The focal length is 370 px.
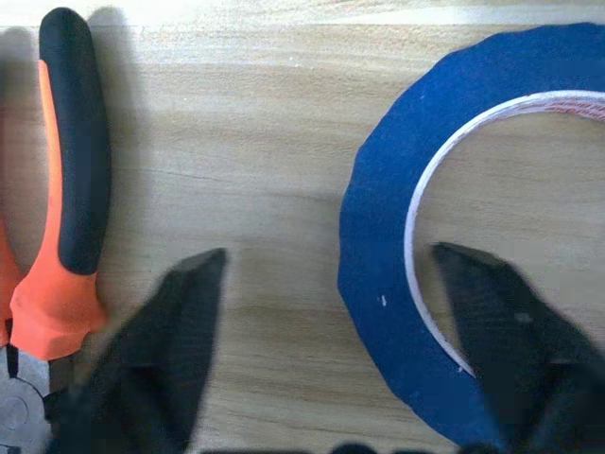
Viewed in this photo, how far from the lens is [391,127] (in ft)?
0.35

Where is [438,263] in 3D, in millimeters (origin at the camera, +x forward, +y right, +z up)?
(106, 40, -10)

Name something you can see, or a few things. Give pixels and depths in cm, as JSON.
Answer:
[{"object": "blue tape", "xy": [377, 236], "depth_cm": 10.3}]

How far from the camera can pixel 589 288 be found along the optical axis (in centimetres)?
10.8

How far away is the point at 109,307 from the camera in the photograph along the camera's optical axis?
0.12m

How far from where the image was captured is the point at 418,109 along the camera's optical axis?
105mm

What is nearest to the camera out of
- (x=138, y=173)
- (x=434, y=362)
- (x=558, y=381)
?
(x=558, y=381)

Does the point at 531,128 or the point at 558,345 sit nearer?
the point at 558,345

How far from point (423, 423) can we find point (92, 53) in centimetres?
15.1

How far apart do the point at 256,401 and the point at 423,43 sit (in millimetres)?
123

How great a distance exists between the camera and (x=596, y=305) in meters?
0.11

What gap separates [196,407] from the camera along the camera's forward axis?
8.0 cm

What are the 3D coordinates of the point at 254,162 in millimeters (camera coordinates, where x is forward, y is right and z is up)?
(118, -13, 21)

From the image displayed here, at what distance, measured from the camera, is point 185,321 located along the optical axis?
0.07 m

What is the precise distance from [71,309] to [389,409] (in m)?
0.10

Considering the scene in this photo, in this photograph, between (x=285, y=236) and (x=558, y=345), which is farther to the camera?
(x=285, y=236)

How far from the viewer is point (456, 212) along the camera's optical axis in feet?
0.36

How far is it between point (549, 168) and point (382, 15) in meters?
0.07
